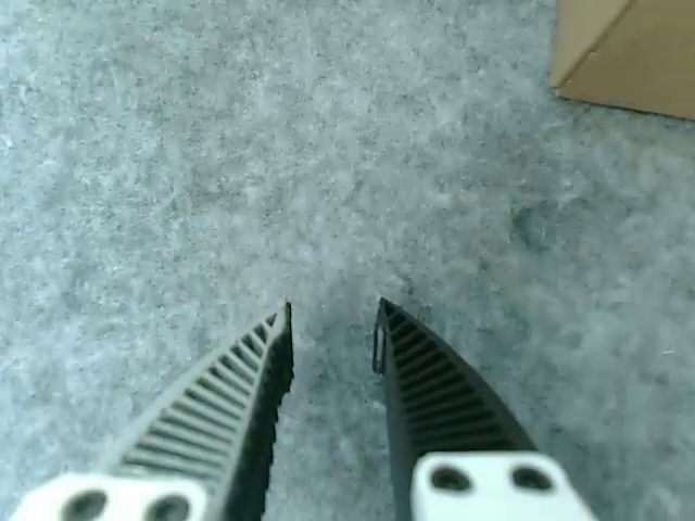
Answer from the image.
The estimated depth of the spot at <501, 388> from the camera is 15 centimetres.
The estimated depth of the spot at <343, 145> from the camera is 18 centimetres.
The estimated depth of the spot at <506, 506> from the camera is 7 centimetres.
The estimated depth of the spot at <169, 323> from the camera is 16 centimetres.
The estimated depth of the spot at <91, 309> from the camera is 16 centimetres.
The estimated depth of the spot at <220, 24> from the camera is 20 centimetres.
